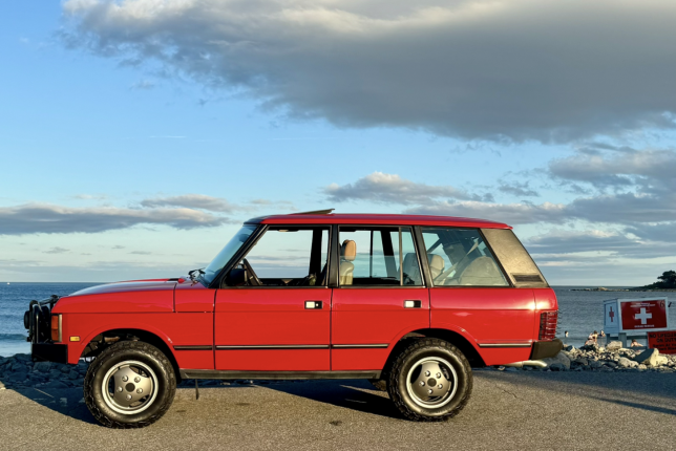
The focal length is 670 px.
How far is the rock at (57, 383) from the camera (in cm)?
1028.9
